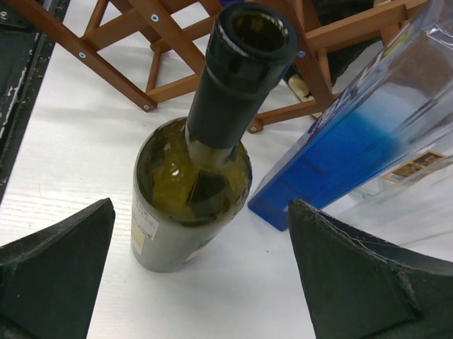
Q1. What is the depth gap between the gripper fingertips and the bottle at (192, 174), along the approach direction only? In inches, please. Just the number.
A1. 0.7

